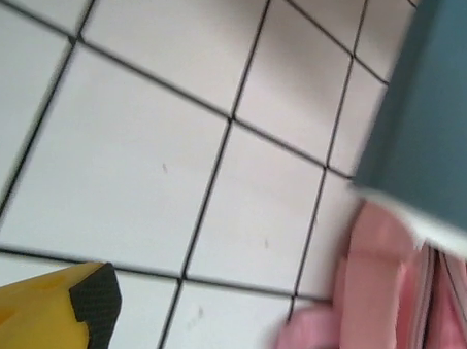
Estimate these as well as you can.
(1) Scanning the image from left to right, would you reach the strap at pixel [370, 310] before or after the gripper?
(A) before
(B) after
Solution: (B)
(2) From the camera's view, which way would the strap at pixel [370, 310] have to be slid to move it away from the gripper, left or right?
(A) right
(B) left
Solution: (A)
